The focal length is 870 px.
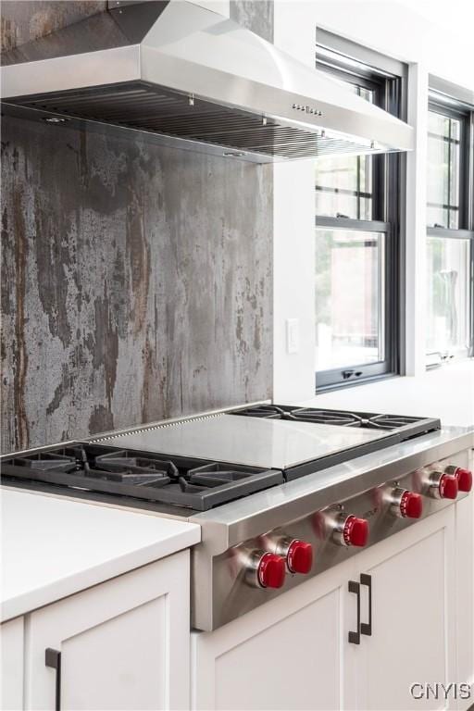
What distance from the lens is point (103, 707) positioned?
1215 mm

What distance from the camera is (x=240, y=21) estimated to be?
253cm

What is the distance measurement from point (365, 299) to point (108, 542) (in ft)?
7.81

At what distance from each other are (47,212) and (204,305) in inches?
24.3

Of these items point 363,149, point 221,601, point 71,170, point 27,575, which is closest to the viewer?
point 27,575

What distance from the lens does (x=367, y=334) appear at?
3.49 metres

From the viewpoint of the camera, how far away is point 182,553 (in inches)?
53.0

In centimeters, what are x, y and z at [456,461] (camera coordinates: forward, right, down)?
(220, 56, 27)

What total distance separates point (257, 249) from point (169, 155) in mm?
464

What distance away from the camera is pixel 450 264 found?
13.6ft

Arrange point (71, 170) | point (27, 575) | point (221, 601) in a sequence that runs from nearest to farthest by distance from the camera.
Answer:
point (27, 575)
point (221, 601)
point (71, 170)

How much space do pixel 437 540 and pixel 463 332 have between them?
2.28 meters

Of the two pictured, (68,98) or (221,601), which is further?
(68,98)

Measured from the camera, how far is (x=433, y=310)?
4.02 metres

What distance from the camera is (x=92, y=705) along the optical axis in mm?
1197

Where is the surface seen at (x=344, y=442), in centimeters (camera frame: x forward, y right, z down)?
(192, 24, 19)

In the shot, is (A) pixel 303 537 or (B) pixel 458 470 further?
(B) pixel 458 470

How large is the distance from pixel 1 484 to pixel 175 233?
0.89 meters

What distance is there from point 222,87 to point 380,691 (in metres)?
1.31

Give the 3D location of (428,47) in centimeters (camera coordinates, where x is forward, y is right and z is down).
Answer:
(352, 78, -125)

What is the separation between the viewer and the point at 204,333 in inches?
93.1

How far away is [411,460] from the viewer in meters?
1.91

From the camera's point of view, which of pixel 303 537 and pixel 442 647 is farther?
pixel 442 647
